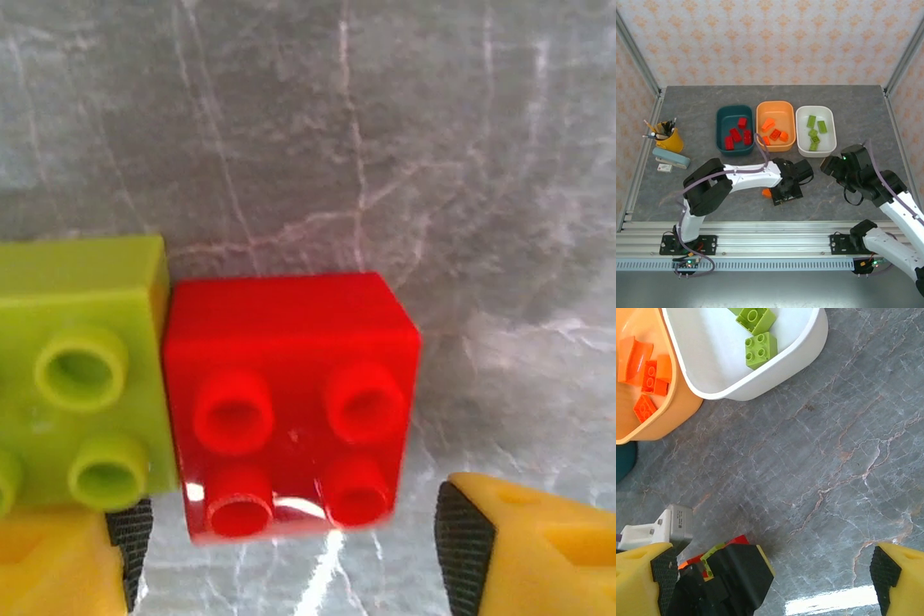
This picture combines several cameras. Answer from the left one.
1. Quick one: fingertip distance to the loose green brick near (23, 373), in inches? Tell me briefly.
2 inches.
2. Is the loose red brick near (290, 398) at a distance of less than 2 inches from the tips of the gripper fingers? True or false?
true
